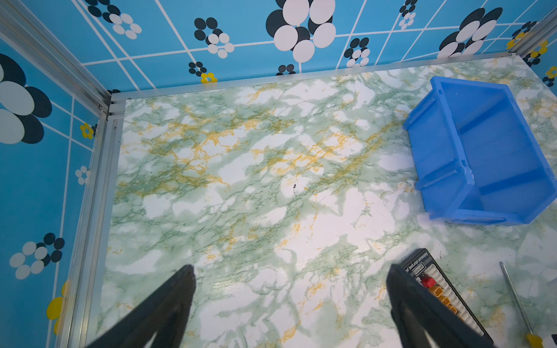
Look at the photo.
Work out whether point (79,170) or point (309,298) is the more distant one.
a: point (309,298) b: point (79,170)
b
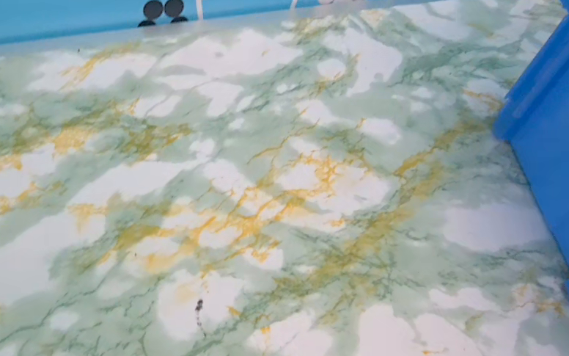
Work out whether point (139,181) or point (39,51) is the more distant one.
a: point (139,181) b: point (39,51)
b
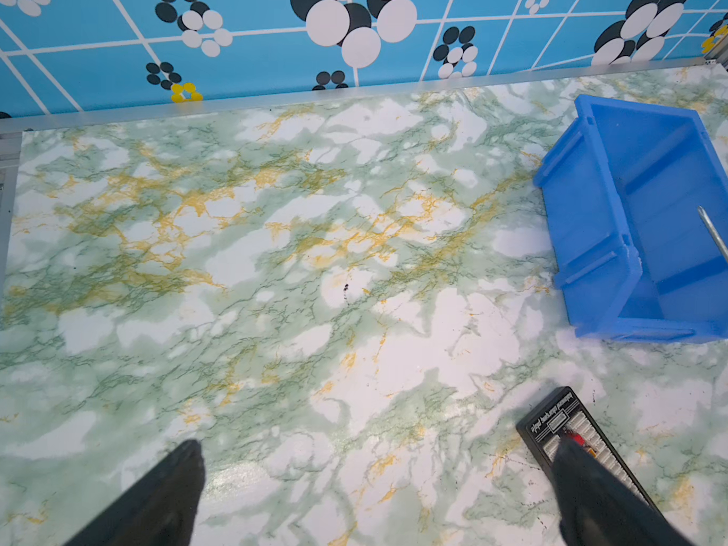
Work out whether point (153,134) or point (89,288) is the more distant one.
a: point (153,134) b: point (89,288)
a
